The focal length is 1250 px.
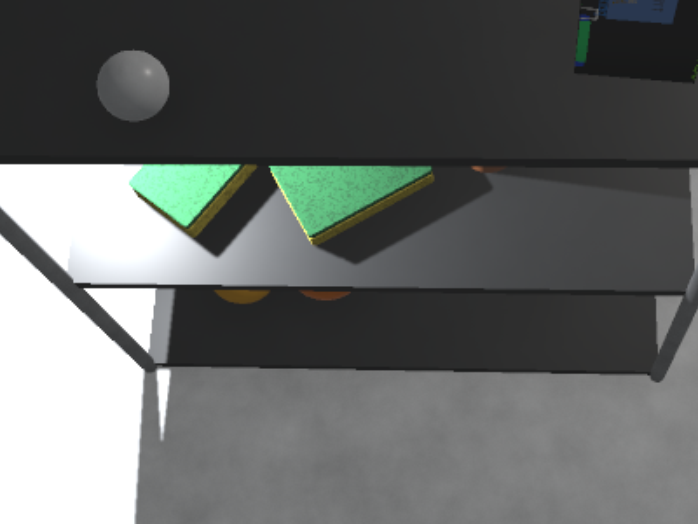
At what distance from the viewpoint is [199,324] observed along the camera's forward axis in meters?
1.265

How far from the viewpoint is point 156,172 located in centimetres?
101.5

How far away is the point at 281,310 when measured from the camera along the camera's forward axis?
1260mm

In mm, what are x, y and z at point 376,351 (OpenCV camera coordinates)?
(27, 88, 1235)

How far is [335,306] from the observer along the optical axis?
4.116ft

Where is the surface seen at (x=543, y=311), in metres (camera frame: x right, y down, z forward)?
(0.191, 0.049, 1.228)

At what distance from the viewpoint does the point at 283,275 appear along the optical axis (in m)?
1.003

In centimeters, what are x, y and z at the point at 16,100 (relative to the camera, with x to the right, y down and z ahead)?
(-20.7, -10.1, 79.2)

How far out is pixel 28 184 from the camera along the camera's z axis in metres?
1.352

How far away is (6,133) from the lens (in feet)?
2.577

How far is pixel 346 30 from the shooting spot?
78.3 cm

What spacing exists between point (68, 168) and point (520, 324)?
50.9cm

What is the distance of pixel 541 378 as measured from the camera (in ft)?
4.002
